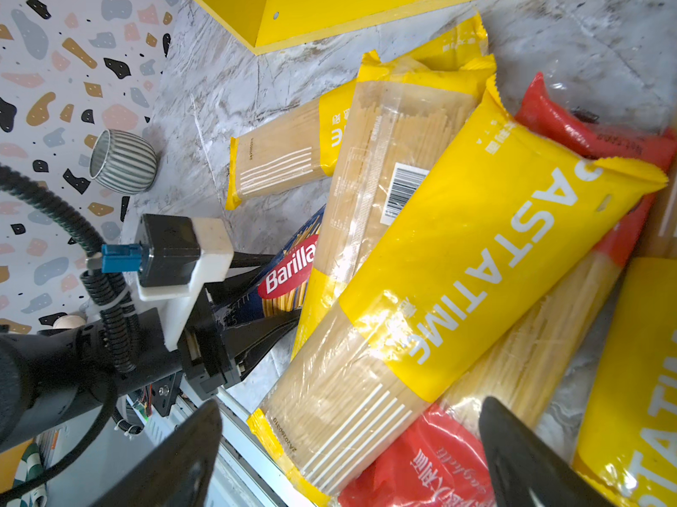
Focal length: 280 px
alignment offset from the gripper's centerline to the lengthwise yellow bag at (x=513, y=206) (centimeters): right by 7.8 and up by 4.5
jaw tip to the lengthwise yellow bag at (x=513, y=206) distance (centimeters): 11.1
